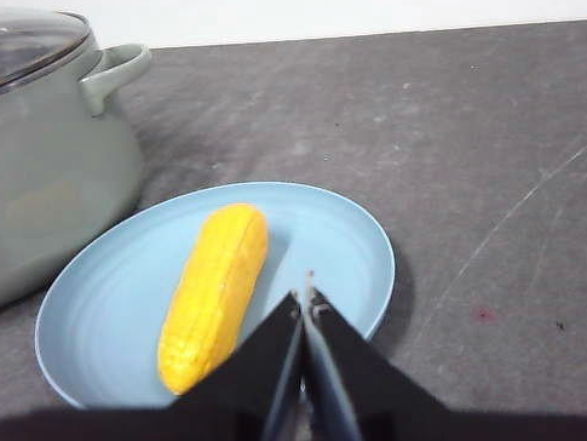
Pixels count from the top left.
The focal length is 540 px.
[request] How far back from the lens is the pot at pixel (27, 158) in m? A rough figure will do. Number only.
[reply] 0.32
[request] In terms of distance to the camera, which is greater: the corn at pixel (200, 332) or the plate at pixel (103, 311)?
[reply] plate
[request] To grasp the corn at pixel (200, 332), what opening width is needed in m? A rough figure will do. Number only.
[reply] 0.04
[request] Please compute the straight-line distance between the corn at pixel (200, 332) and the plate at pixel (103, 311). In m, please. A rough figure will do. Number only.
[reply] 0.10
